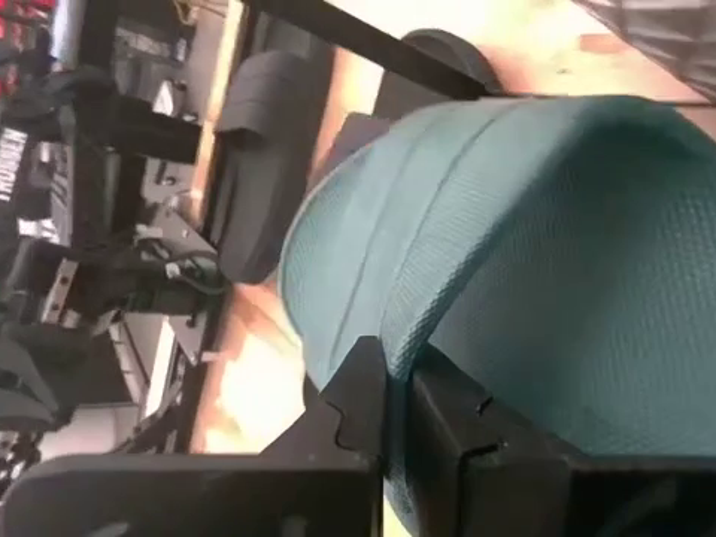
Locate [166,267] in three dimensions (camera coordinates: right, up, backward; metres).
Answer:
(-0.198, 0.001, -0.494)

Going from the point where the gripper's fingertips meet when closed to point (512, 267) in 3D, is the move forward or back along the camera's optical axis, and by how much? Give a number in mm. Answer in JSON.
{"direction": "forward", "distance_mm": 24}

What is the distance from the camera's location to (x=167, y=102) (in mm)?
3456

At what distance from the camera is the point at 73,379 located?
1.028ft

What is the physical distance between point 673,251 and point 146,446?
0.55m

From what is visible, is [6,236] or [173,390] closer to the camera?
[6,236]

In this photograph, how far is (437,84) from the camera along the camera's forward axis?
19.4 centimetres

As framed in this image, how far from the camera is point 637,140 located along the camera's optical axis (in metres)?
0.11

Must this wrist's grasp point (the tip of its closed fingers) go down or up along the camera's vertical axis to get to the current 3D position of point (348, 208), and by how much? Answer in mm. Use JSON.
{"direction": "up", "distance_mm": 36}

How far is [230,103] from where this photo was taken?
0.39m

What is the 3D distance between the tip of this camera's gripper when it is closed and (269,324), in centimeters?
33.3

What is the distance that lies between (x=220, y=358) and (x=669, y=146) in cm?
47.2

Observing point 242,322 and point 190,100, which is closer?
point 242,322

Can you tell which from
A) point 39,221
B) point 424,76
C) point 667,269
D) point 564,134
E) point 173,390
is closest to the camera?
point 564,134

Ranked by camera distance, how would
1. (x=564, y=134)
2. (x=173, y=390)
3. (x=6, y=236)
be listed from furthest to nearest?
(x=173, y=390) > (x=6, y=236) > (x=564, y=134)

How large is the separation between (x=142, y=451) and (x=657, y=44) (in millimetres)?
578

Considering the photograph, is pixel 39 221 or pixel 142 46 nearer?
pixel 39 221

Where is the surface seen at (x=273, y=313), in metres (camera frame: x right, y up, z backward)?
(-0.074, -0.040, -0.424)

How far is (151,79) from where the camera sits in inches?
139.56

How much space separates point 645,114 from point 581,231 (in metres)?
0.04

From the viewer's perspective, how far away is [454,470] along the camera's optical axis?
0.06 m

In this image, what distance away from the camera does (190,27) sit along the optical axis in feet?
11.73

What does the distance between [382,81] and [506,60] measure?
6.9cm

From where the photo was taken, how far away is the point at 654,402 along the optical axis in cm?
12.2

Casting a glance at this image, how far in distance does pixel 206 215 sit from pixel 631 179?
476 mm

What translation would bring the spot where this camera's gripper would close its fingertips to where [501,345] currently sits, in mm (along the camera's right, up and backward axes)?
(32, -2, -23)

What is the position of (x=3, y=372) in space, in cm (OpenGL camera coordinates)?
(-23.5, -6.9, -31.1)
